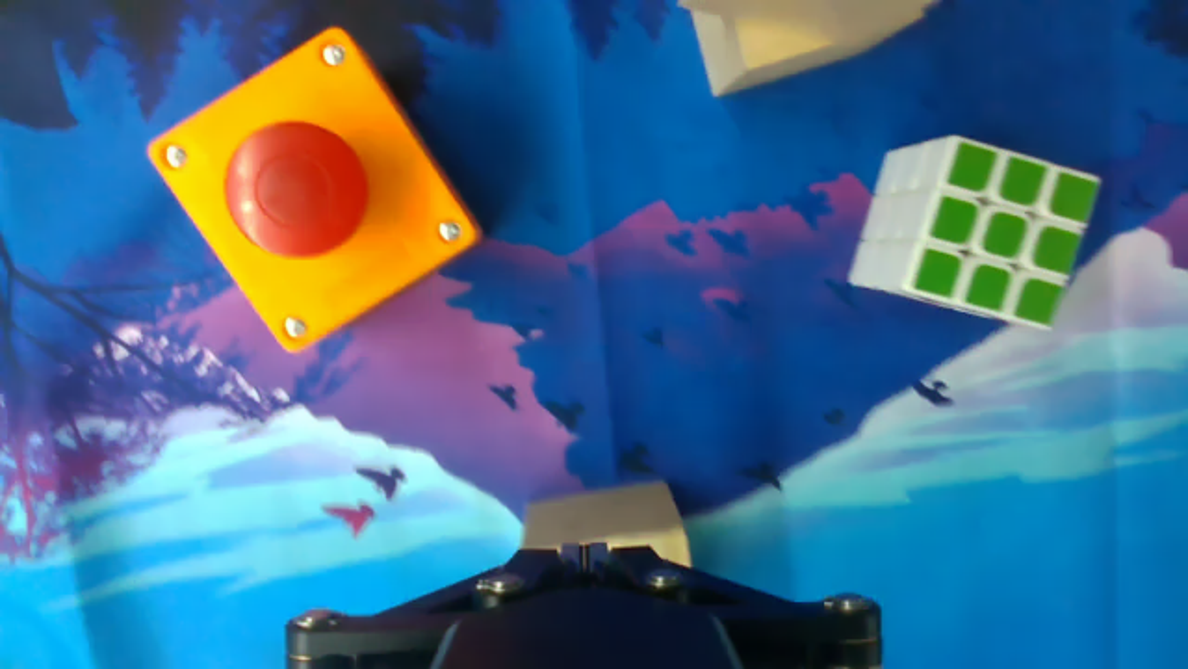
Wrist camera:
To pass between the orange square and the block @ (979, 214) without going around either, which side of the block @ (979, 214) should the fingers skim past, left or right? left
Scanning the picture left to right like English text, which would you reach first, the orange square or the block @ (979, 214)? the orange square
